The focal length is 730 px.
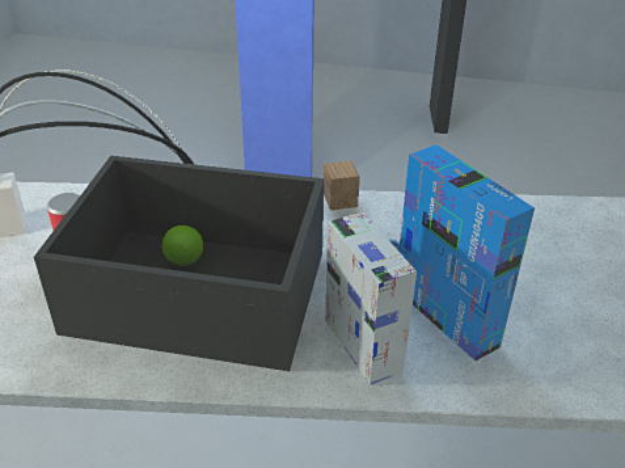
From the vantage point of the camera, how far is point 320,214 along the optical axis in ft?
4.207

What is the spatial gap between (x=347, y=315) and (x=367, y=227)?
0.473 ft

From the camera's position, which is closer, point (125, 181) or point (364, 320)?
point (364, 320)

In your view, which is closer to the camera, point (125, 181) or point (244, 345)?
point (244, 345)

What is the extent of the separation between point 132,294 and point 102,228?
0.805 feet

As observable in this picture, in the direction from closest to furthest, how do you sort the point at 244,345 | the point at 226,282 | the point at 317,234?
the point at 226,282
the point at 244,345
the point at 317,234

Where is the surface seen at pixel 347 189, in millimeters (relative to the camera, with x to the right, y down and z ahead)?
(71, -89, 1467)

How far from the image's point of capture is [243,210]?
4.384ft

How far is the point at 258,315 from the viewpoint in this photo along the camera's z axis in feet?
3.555

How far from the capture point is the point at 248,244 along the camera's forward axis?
54.49 inches

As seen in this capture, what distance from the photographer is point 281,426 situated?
7.064ft

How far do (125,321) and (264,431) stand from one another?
109.3 cm

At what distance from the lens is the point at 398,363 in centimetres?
112.9

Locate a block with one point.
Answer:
[341,185]

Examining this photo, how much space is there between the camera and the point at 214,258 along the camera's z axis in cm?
136.1

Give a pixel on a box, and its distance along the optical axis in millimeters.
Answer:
(368, 296), 1043 millimeters

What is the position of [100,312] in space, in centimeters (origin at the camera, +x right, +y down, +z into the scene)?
(-33.9, 12.5, 114.8)

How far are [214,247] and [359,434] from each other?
0.991m

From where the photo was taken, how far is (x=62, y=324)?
1.183 metres
